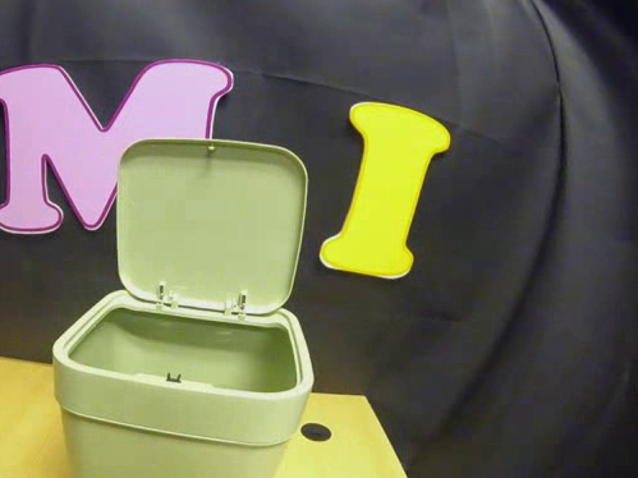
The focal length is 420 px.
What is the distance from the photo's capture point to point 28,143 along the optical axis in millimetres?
462

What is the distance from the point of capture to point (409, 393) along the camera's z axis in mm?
755

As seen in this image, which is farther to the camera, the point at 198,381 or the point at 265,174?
the point at 198,381

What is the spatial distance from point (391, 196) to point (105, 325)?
1.456 ft

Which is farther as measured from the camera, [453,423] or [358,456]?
[453,423]

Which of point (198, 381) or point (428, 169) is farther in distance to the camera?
point (428, 169)

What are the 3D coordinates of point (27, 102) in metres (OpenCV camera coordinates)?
(-0.367, -0.245, 0.446)

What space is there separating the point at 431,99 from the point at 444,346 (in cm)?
47.3

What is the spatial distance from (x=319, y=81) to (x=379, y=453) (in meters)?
0.619

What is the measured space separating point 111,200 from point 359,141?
0.364 meters

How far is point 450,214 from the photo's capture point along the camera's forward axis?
64.4 centimetres

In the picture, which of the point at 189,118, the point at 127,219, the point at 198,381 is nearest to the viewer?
the point at 127,219

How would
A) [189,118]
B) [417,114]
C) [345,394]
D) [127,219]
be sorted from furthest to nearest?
[345,394] → [417,114] → [189,118] → [127,219]

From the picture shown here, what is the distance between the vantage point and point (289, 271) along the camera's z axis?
422mm

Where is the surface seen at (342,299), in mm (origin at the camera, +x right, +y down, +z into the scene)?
(38, 105, 654)

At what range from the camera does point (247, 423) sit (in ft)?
0.752

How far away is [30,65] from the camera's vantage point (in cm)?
43.7

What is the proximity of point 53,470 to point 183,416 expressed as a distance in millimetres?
326

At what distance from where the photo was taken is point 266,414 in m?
0.231

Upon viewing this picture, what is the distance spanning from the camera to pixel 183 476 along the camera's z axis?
0.234 m

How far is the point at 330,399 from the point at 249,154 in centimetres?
54.2

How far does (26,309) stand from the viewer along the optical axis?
0.543 meters

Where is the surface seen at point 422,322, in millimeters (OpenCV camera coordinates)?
(192, 149, 705)
